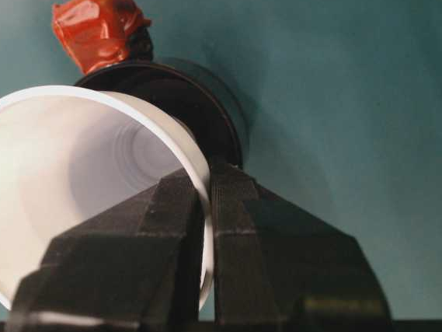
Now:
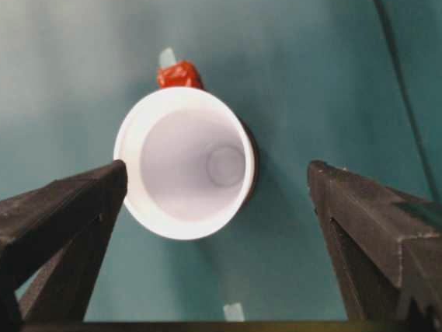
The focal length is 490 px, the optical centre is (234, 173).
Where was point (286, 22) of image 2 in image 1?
out of view
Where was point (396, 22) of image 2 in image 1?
out of view
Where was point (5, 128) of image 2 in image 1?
out of view
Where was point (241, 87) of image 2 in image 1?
[207, 1]
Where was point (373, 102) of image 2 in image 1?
[414, 6]
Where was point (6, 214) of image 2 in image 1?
on the gripper
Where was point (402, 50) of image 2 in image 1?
out of view
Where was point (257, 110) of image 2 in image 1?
[235, 36]
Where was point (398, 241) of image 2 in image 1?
on the gripper
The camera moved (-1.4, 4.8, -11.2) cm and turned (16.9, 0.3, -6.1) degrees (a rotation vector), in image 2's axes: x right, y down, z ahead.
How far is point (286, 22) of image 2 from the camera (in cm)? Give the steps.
Same point in image 1: out of view, so can't triangulate
Depth ≈ 33.7 cm
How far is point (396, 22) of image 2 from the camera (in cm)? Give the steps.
Same point in image 1: out of view, so can't triangulate
Depth ≈ 33.1 cm
